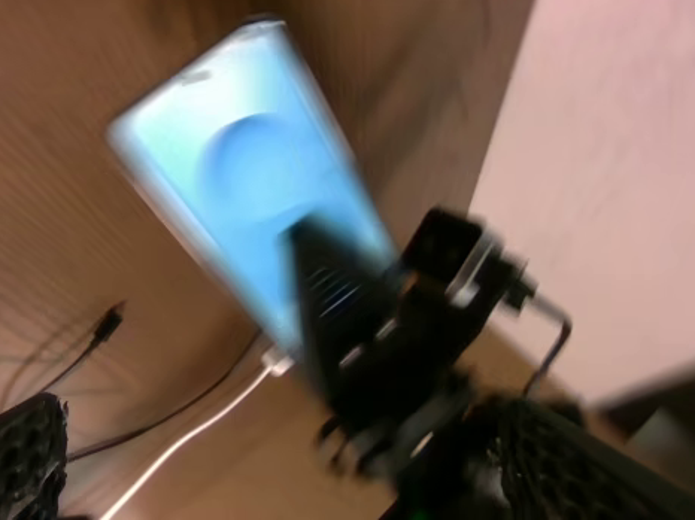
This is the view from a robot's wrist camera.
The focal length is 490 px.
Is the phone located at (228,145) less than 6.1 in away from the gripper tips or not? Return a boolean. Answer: true
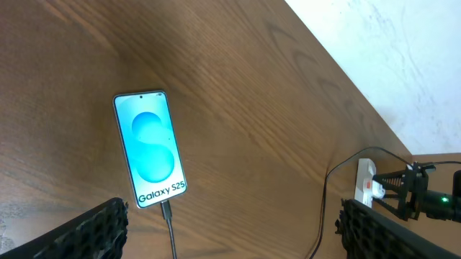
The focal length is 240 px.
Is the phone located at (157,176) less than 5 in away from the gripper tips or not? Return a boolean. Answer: false
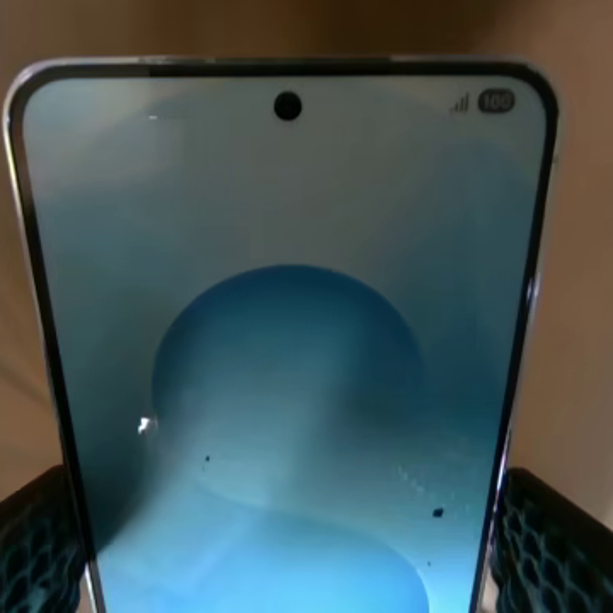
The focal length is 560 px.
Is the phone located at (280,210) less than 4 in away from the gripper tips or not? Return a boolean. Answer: true
